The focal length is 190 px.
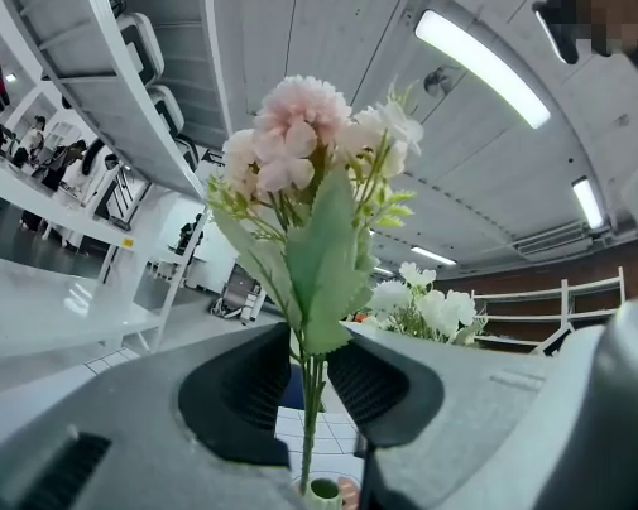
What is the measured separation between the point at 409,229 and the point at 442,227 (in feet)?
2.175

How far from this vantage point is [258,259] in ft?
0.334

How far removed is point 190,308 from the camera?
11.139ft

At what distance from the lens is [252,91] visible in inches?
64.52

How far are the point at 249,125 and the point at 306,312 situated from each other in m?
2.700

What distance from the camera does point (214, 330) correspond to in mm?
3141

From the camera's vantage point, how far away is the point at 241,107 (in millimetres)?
1836

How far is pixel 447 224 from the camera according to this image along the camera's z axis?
3.071m

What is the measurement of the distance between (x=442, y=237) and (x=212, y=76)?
14.303 feet

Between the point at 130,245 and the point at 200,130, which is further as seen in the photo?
the point at 200,130

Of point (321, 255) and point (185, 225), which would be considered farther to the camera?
point (185, 225)

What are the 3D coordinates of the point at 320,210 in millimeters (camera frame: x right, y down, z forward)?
(1, -21, 89)

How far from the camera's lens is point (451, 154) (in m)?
1.808

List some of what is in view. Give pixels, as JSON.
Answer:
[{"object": "vase", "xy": [324, 496]}, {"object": "thin green stems", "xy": [308, 397]}]

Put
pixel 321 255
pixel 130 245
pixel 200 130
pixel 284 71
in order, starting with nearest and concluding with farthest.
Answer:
pixel 321 255, pixel 130 245, pixel 200 130, pixel 284 71

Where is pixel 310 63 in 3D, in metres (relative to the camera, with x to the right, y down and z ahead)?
(-0.059, -1.735, 1.232)

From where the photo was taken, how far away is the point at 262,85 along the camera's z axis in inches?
60.57

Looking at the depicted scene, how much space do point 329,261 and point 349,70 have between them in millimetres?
2010
